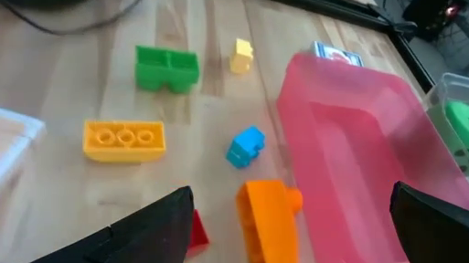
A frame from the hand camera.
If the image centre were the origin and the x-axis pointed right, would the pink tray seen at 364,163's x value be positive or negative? positive
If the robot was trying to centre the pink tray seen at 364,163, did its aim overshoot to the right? no
